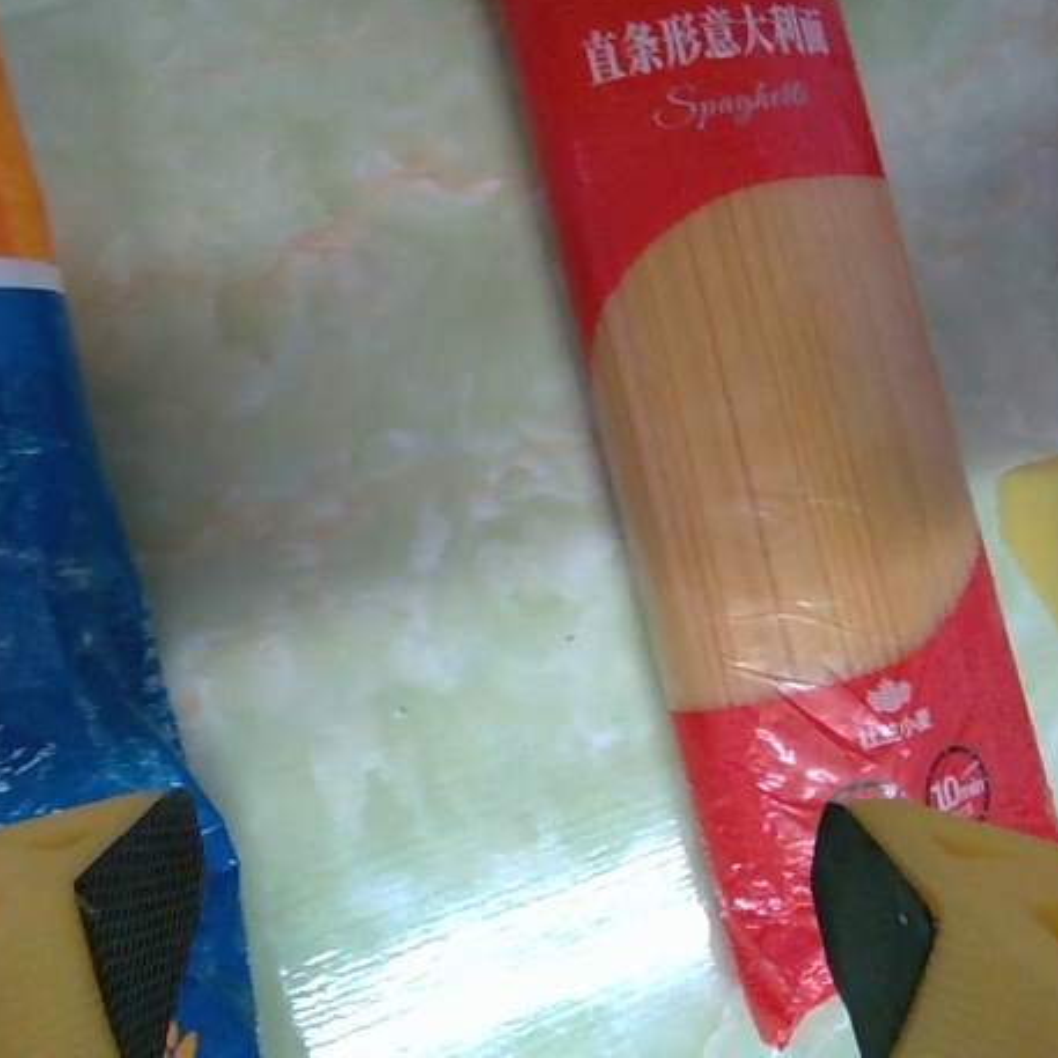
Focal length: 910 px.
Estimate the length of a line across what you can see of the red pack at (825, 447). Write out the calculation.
Physical size ~ 8.4 cm
Edges: (619, 500), (951, 415)
Apparent size = sqrt((951 - 619)**2 + (500 - 415)**2) = 343 px
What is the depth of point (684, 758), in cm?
21.0
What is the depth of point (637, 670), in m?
0.217
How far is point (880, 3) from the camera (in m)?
0.249
